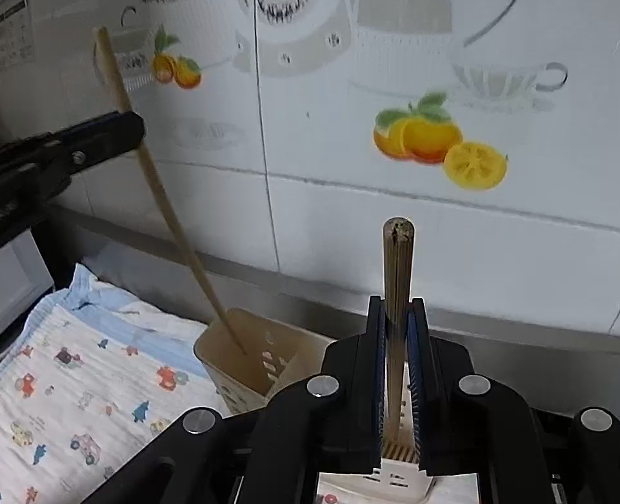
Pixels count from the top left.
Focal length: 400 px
Operator: Would point (569, 97) be more than 0.3 m from the camera in this shot?
(A) No (B) Yes
Robot: A
Operator: Tell me the distance between the camera and point (532, 301).
(A) 0.30 m (B) 0.17 m
Robot: A
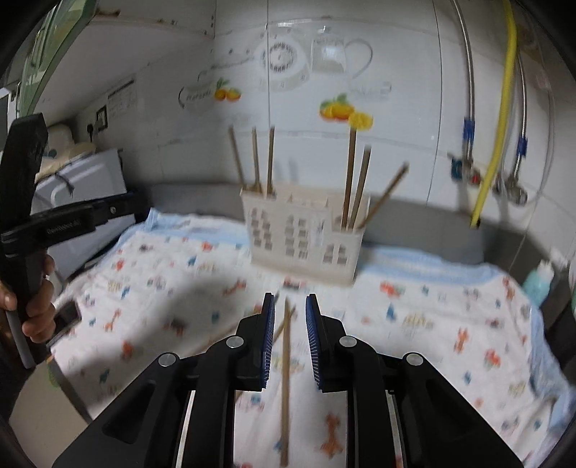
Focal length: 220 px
Operator: Would point (223, 278) be more than 0.8 m from the camera in this shot?
(A) No (B) Yes
Robot: A
Operator: Tell me the distance between the camera and point (469, 328).
(A) 0.25 m (B) 0.07 m (C) 0.16 m (D) 0.11 m
Robot: A
